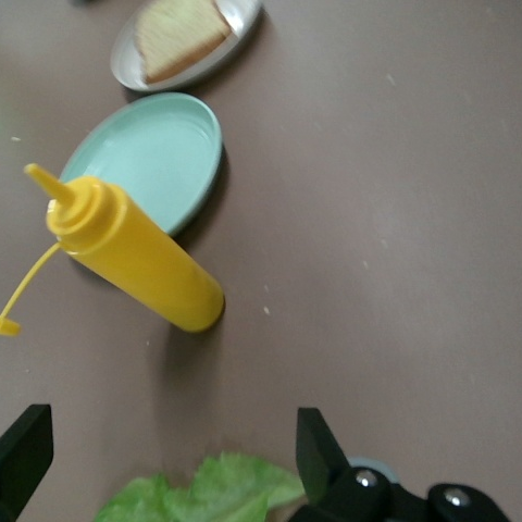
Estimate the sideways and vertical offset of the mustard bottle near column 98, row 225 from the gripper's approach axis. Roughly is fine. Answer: 4 centimetres to the left, 7 centimetres up
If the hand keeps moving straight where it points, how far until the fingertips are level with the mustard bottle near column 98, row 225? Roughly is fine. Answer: Approx. 6 centimetres
